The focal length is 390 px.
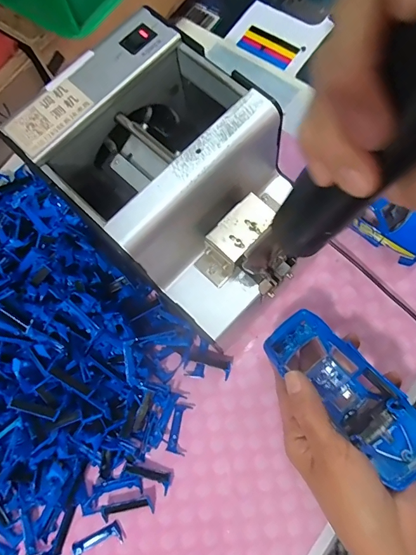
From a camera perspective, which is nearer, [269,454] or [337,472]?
[337,472]

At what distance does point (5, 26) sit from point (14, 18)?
0.046ft

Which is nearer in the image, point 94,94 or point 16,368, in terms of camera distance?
point 94,94

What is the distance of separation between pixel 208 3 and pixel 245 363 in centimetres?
39.2

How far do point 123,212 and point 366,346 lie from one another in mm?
232

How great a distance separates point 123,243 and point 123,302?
134 mm

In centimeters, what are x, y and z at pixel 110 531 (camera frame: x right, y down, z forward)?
(-7.5, 19.5, 29.8)

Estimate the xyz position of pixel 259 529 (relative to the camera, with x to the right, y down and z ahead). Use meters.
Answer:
(0.039, 0.192, 0.291)

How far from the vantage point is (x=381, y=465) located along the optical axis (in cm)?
25.1

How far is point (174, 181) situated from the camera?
218mm

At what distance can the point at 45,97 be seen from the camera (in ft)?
0.790

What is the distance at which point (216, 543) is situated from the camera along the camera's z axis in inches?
11.51

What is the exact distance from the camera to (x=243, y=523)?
0.294 meters

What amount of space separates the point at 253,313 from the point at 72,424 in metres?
0.169

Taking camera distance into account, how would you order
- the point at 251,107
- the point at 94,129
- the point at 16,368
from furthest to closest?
the point at 16,368 > the point at 94,129 > the point at 251,107

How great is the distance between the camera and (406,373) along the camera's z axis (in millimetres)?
317

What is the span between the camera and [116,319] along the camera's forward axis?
1.029ft

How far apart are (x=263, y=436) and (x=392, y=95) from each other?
0.266 meters

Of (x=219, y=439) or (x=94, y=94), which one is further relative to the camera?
(x=219, y=439)

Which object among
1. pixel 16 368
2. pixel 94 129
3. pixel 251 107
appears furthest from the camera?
pixel 16 368

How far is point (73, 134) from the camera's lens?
242 mm

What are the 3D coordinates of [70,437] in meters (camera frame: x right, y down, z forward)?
(-0.106, 0.124, 0.305)

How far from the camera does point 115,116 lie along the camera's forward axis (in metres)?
0.255
